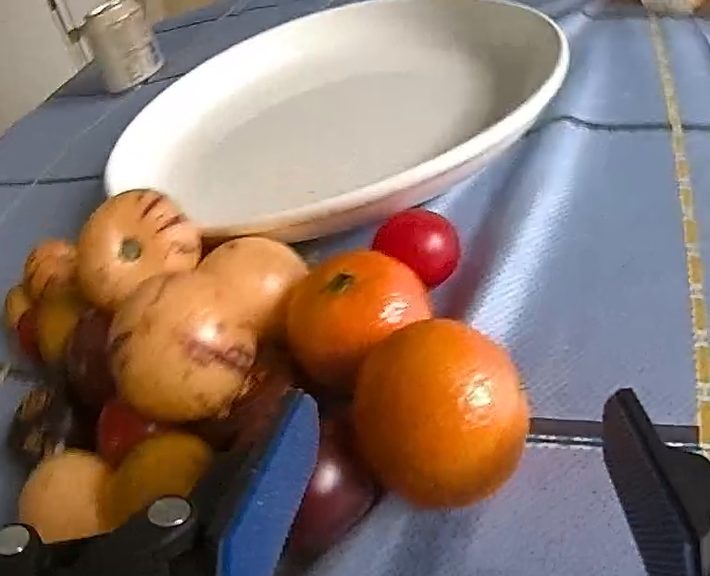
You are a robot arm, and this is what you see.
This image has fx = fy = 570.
Relative to the green stem @ column 341, row 283, the small shiny red tomato-like fruit @ column 418, row 245 is further back by 28 millimetres.
Comparing the bright orange dimpled mandarin @ column 442, row 411 with pixel column 564, row 263, the object at greater depth is pixel column 564, row 263.
Pixel column 364, row 116 has a depth from the camera of 311 millimetres.
The depth of pixel column 427, row 50 is 347 millimetres.
The depth of pixel column 705, row 232 is 184 millimetres.
A straight line from pixel column 302, row 39 to the green stem @ column 341, row 283 would be 281 millimetres long.
Pixel column 302, row 39 appears at a camera distance of 382 millimetres.
Seen from the camera, pixel column 428, row 0 lies at a depth of 356 millimetres.
